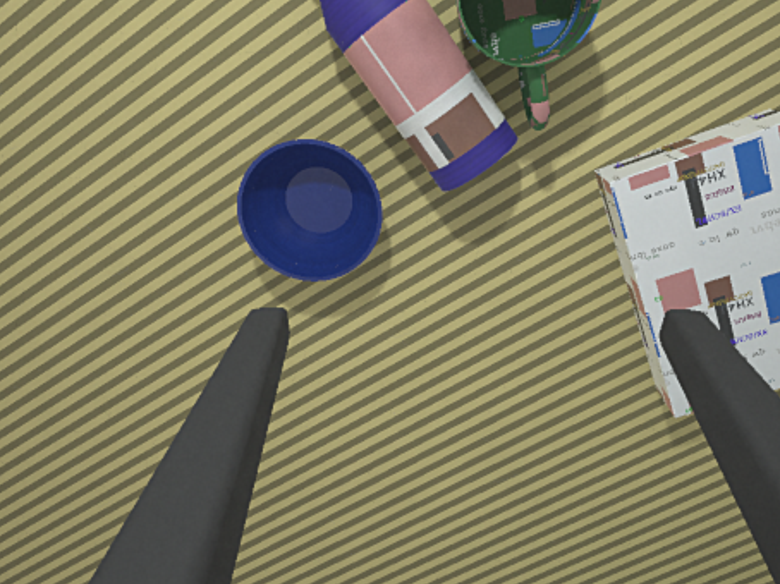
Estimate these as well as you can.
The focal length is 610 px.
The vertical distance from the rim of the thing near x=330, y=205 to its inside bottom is 33 millimetres.
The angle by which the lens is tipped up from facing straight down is 23°.
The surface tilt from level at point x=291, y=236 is 48°.
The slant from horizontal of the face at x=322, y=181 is 0°.
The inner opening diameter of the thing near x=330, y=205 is 87 millimetres.
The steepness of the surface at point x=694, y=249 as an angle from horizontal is 0°.
